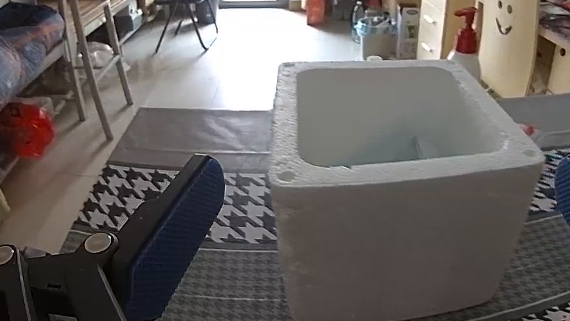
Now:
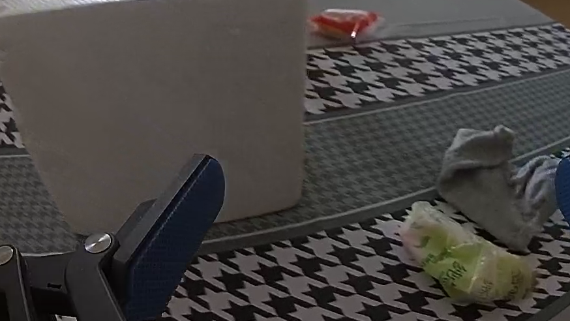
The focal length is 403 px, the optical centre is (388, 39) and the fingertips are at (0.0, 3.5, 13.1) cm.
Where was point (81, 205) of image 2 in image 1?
[316, 308]
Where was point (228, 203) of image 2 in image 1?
[441, 302]
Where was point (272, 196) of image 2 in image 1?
[474, 296]
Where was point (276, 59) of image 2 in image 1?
[509, 209]
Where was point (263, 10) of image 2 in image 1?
[512, 180]
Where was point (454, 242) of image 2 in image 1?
out of view
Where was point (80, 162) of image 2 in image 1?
[333, 281]
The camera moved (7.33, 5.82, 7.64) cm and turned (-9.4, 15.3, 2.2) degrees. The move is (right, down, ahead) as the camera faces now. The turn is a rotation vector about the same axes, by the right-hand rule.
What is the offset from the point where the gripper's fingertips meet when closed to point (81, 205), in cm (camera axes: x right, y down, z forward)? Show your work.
Same point in image 1: (316, 308)
Lens distortion: too large to triangulate
Estimated depth ≈ 17.3 cm
Right of the camera ≈ -18.4 cm
Down from the camera ≈ 9.9 cm
Offset = (right, down, depth) − fingertips = (-18.4, 9.9, 17.3) − (0.0, 3.5, 13.1) = (-18.4, 6.4, 4.2) cm
Between the fingers? no
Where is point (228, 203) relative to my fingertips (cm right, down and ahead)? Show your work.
Same point in image 1: (441, 302)
Lens distortion: too large to triangulate
Estimated depth ≈ 22.4 cm
Right of the camera ≈ -10.1 cm
Down from the camera ≈ 10.3 cm
Offset = (right, down, depth) − fingertips = (-10.1, 10.3, 22.4) − (0.0, 3.5, 13.1) = (-10.1, 6.8, 9.3) cm
Between the fingers? no
